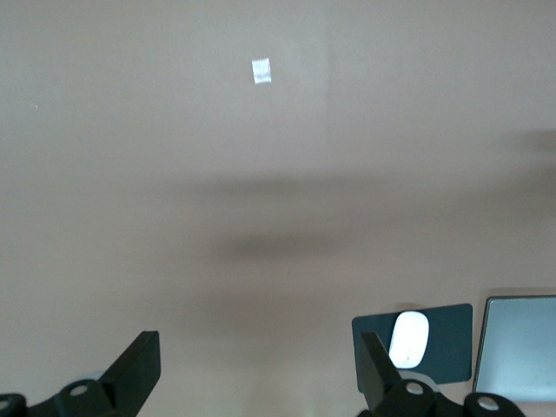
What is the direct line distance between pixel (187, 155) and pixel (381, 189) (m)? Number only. 0.298
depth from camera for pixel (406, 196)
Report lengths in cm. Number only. 51.7
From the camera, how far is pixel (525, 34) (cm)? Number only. 45.2
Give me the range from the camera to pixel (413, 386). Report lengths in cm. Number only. 10.4
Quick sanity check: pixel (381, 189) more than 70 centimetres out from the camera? No.
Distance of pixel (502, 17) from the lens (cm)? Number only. 44.6
